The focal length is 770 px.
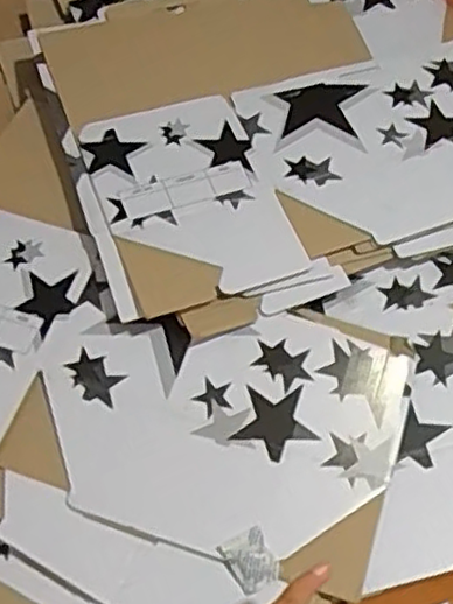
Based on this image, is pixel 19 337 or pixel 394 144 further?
pixel 394 144

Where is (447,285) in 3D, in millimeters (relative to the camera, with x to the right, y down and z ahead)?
(198, -15, 676)

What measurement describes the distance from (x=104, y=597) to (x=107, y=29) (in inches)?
20.48

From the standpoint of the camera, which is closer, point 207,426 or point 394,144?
point 207,426

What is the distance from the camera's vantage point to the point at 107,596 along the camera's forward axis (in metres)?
0.564

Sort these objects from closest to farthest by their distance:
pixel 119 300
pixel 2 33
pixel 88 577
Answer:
pixel 88 577
pixel 119 300
pixel 2 33

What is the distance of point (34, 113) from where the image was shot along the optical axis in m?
0.737

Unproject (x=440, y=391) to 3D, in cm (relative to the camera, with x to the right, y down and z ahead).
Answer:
(17.6, 7.3, 62.8)

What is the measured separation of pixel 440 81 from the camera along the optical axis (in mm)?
751

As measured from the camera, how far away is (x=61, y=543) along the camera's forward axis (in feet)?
1.899

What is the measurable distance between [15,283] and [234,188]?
19.7cm

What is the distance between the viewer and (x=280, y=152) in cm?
69.4

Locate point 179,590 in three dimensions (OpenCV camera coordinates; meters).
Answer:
(-0.030, 0.195, 0.561)

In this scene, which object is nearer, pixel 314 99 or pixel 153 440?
pixel 153 440

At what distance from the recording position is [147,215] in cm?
65.2

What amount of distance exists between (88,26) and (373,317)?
0.407 metres

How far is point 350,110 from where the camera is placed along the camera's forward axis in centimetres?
72.8

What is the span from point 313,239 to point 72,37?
0.327m

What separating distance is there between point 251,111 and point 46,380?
30.1 cm

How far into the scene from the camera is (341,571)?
55.9 cm

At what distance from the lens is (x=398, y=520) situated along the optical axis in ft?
1.887

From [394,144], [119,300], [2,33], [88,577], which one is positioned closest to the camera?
[88,577]

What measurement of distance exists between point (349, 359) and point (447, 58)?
1.186 ft
